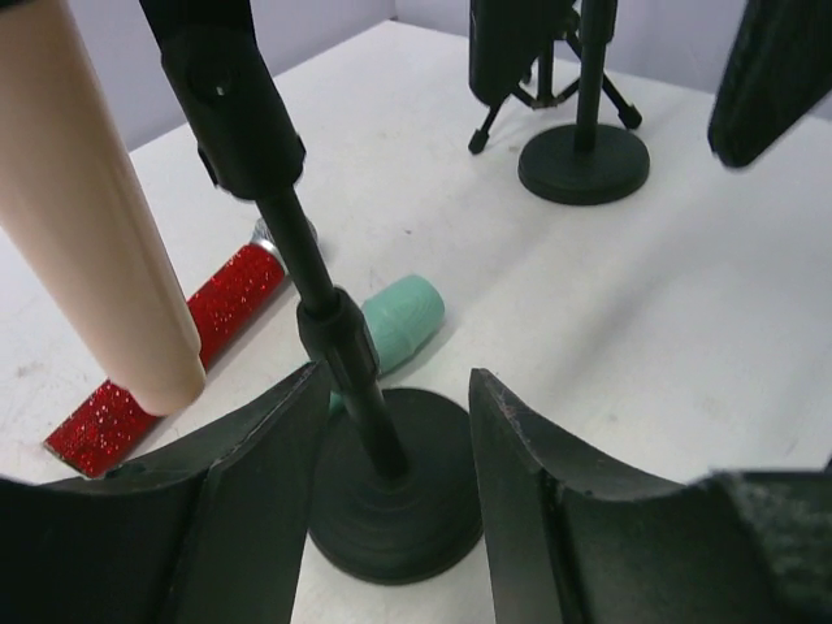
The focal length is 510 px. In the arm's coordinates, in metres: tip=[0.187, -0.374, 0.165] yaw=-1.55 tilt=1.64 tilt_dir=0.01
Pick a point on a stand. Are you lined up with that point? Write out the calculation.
Stand: pixel (397, 519)
Where the gripper would land if lowered straight down: (439, 549)
Gap right in the picture: about -0.022 m
Gap up in the picture: about 0.015 m
Picture right, in the arm's axes = (cos(yaw), sin(yaw)) = (cos(-1.55), sin(-1.55)) = (0.021, -1.000)
Picture up, in the arm's axes = (-sin(yaw), cos(yaw)) = (1.000, 0.021)
Move = gap right * picture right + gap up * picture up = -0.022 * (0.021, -1.000) + 0.015 * (1.000, 0.021) = (0.015, 0.022) m
Goal = tip + move = (0.187, -0.374) + (0.015, 0.022) = (0.202, -0.352) m
Length of the move = sqrt(0.015^2 + 0.022^2) = 0.027 m
Lined up (within 0.02 m)? 0.027 >= 0.02, so no
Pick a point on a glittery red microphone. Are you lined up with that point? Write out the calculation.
Glittery red microphone: pixel (105, 429)
Where the gripper would land if lowered straight down: (439, 549)
Gap right in the picture: about -0.199 m
Gap up in the picture: about 0.069 m
Picture right, in the arm's axes = (cos(yaw), sin(yaw)) = (cos(-1.55), sin(-1.55)) = (0.021, -1.000)
Picture up, in the arm's axes = (-sin(yaw), cos(yaw)) = (1.000, 0.021)
Move = gap right * picture right + gap up * picture up = -0.199 * (0.021, -1.000) + 0.069 * (1.000, 0.021) = (0.065, 0.200) m
Goal = tip + move = (0.187, -0.374) + (0.065, 0.200) = (0.252, -0.174) m
Length of the move = sqrt(0.065^2 + 0.200^2) = 0.210 m
Lined up (within 0.02 m)? 0.210 >= 0.02, so no
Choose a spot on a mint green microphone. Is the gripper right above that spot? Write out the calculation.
Mint green microphone: pixel (406, 312)
Where the gripper would land if lowered straight down: (439, 549)
Gap right in the picture: about -0.015 m
Gap up in the picture: about 0.132 m
Picture right, in the arm's axes = (cos(yaw), sin(yaw)) = (cos(-1.55), sin(-1.55)) = (0.021, -1.000)
Picture up, in the arm's axes = (-sin(yaw), cos(yaw)) = (1.000, 0.021)
Move = gap right * picture right + gap up * picture up = -0.015 * (0.021, -1.000) + 0.132 * (1.000, 0.021) = (0.132, 0.018) m
Goal = tip + move = (0.187, -0.374) + (0.132, 0.018) = (0.319, -0.356) m
Length of the move = sqrt(0.132^2 + 0.018^2) = 0.133 m
Lined up (within 0.02 m)? 0.133 >= 0.02, so no
